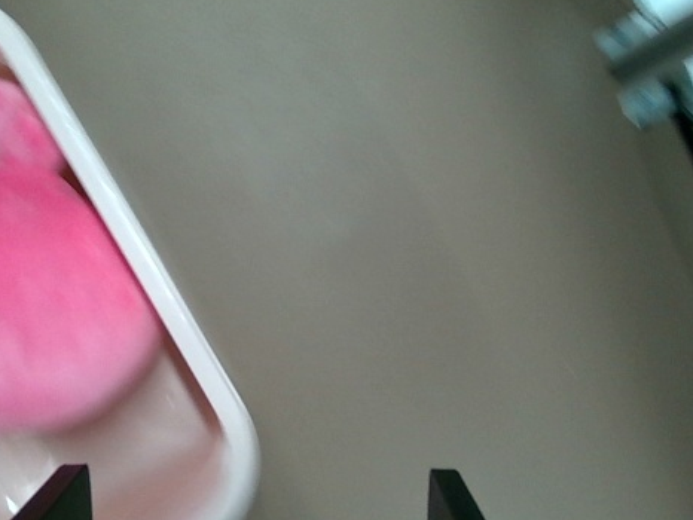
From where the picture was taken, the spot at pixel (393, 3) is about 18.1 inches away.
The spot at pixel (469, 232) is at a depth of 18.2 inches.
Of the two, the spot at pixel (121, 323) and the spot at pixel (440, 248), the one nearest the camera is the spot at pixel (121, 323).
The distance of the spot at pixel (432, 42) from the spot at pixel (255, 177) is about 7.0 inches.
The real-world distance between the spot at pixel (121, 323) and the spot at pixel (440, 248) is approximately 9.9 inches.
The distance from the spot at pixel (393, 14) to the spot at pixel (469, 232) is 7.2 inches.
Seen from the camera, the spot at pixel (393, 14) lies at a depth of 18.1 inches.
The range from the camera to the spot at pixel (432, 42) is 18.2 inches.
